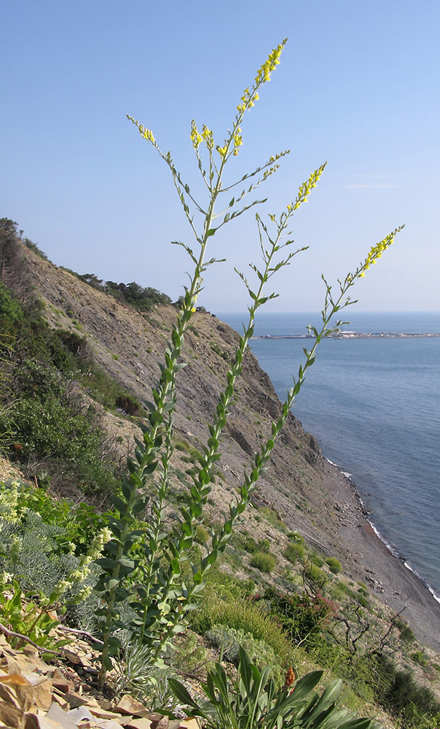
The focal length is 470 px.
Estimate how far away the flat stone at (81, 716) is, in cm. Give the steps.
Opposite edges: (69, 717), (89, 710)
Actual size ~ 8.6 cm
Size in pixels = sqrt((89 - 69)**2 + (717 - 710)**2) = 21 px
Depth = focal length * actual size / size in pixels = 470 * 8.6 / 21 = 192.5 cm
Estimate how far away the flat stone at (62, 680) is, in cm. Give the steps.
Opposite edges: (53, 672), (74, 690)
Actual size ~ 12.2 cm
Size in pixels = sqrt((74 - 53)**2 + (690 - 672)**2) = 28 px
Depth = focal length * actual size / size in pixels = 470 * 12.2 / 28 = 204.8 cm
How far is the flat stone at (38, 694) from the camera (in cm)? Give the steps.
Opposite edges: (31, 672), (45, 711)
Actual size ~ 15.9 cm
Size in pixels = sqrt((45 - 31)**2 + (711 - 672)**2) = 41 px
Depth = focal length * actual size / size in pixels = 470 * 15.9 / 41 = 182.3 cm
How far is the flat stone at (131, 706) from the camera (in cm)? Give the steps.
Opposite edges: (120, 699), (146, 716)
Actual size ~ 15.0 cm
Size in pixels = sqrt((146 - 120)**2 + (716 - 699)**2) = 31 px
Depth = focal length * actual size / size in pixels = 470 * 15.0 / 31 = 227.4 cm
